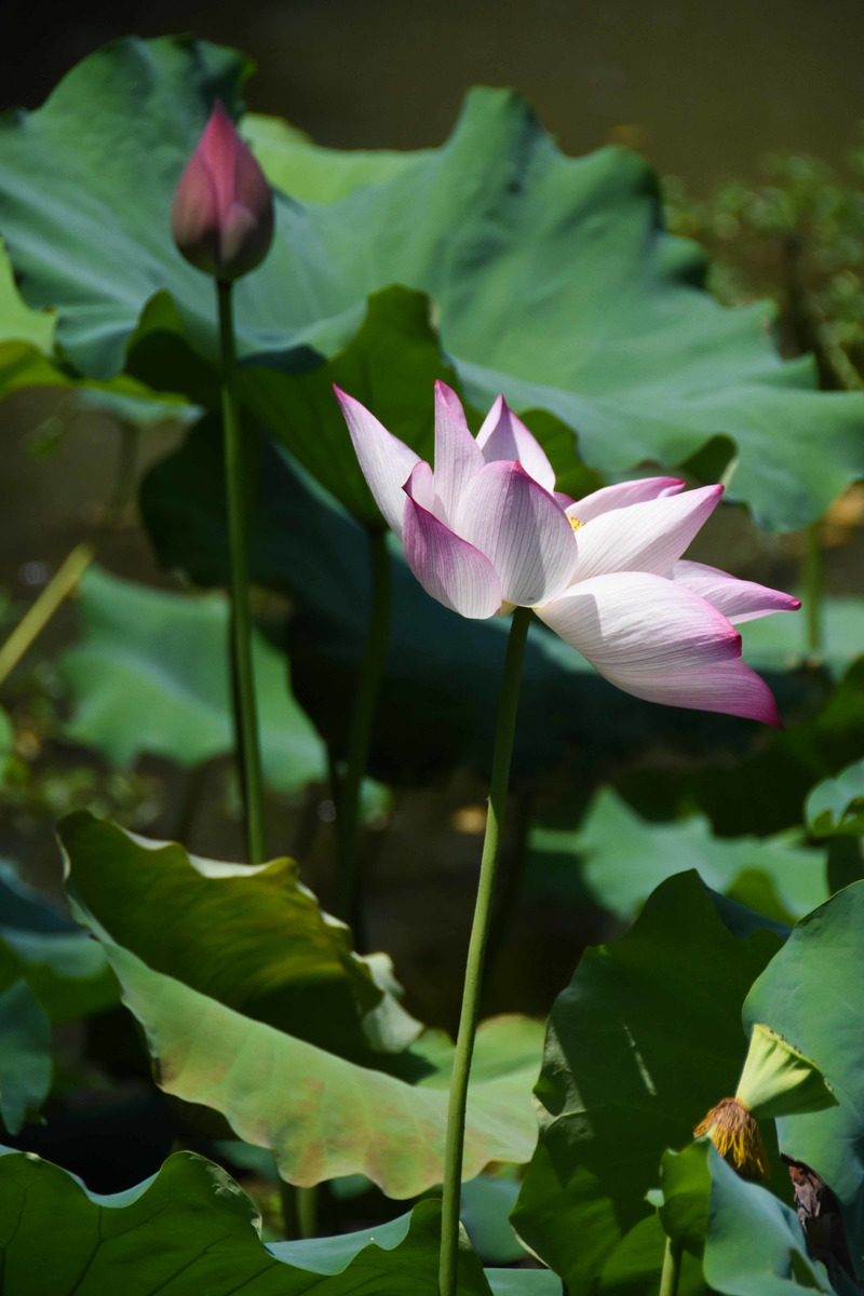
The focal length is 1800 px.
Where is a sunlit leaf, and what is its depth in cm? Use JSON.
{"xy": [280, 1062], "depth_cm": 97.6}
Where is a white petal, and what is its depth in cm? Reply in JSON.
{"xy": [661, 644], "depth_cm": 72.6}
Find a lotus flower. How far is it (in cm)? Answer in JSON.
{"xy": [569, 557], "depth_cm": 74.3}
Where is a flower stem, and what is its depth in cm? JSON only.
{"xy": [238, 582], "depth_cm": 109.5}
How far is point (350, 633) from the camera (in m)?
1.455
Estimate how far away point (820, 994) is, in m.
0.831
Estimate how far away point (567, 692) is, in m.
1.440
